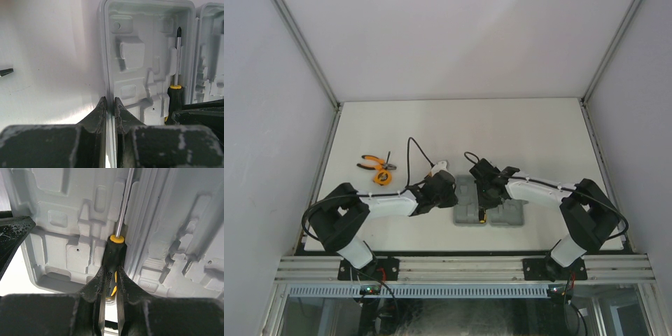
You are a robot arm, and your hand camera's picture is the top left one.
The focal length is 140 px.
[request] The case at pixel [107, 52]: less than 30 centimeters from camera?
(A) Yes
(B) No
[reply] A
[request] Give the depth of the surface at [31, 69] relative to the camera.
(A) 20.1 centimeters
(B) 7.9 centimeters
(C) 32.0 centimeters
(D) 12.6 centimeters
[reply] D
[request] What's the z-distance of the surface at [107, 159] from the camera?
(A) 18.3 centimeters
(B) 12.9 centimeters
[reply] A
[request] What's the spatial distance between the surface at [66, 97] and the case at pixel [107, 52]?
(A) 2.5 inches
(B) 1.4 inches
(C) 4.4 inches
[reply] A
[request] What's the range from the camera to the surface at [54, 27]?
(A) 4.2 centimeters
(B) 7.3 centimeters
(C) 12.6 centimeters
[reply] C
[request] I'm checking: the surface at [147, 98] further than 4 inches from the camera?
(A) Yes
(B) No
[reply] A
